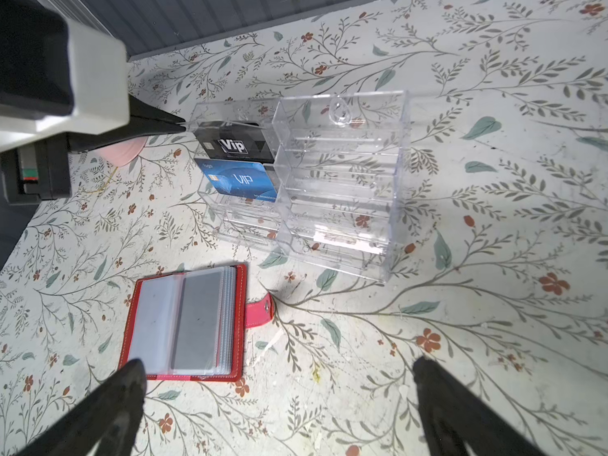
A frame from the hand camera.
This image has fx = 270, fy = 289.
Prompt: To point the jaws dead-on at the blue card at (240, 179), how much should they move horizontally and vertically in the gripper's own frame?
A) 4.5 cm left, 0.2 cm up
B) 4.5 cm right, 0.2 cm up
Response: A

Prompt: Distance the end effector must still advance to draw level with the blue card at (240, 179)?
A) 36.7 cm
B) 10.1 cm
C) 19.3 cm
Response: C

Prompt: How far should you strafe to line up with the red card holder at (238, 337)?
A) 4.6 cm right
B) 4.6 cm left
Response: B

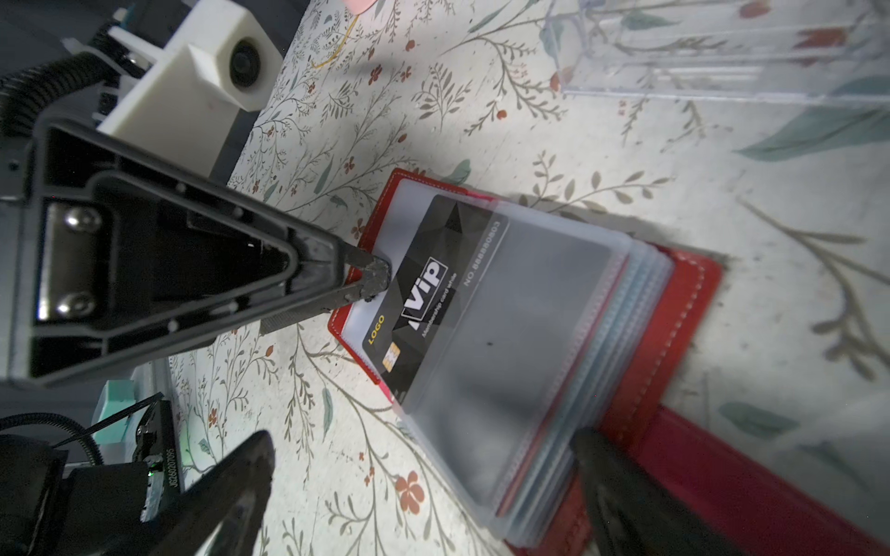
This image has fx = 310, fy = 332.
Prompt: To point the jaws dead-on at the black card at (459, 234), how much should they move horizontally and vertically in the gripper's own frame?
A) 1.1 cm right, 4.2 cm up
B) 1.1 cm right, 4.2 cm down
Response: A

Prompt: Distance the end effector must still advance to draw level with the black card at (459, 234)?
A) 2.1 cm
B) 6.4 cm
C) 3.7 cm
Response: B

